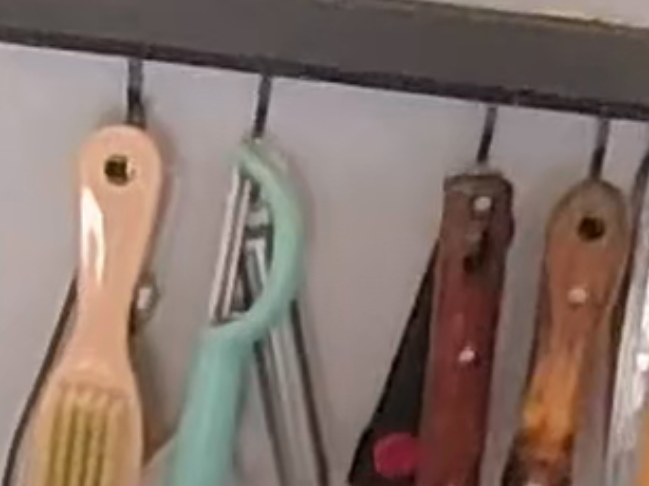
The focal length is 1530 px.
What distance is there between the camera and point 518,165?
1.739 ft

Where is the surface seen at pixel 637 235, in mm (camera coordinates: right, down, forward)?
(105, -2, 516)

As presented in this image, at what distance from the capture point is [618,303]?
517 mm

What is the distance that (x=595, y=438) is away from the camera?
0.53 m

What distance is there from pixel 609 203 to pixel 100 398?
7.16 inches

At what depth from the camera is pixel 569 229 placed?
0.51 meters

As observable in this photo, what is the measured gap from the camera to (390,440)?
0.57 meters

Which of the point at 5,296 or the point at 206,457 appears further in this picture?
the point at 5,296

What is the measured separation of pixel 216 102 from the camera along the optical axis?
0.53 meters

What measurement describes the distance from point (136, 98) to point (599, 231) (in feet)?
0.54

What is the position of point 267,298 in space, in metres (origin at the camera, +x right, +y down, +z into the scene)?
(-0.019, 0.019, 0.517)

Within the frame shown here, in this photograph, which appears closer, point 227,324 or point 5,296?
point 227,324

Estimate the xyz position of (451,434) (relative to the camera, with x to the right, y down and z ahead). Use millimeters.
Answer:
(44, 67, 531)

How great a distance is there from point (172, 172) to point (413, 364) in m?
0.11

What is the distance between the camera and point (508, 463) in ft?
1.75

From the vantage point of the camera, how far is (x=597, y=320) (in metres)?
0.52

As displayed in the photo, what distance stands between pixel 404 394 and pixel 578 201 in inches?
3.72

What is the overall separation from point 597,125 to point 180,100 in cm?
14.2

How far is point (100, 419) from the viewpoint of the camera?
51.4 centimetres
